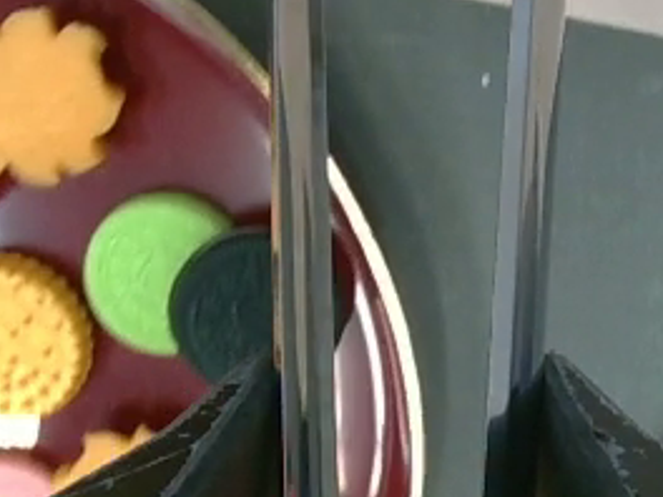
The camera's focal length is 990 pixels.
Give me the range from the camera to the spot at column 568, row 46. The spot at column 568, row 46 is at a depth of 9.8 in.
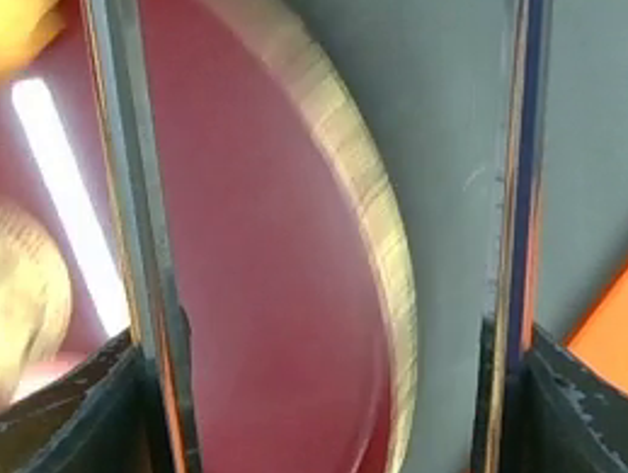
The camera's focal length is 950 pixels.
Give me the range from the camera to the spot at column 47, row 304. The spot at column 47, row 304 is at a depth of 12.2 in.
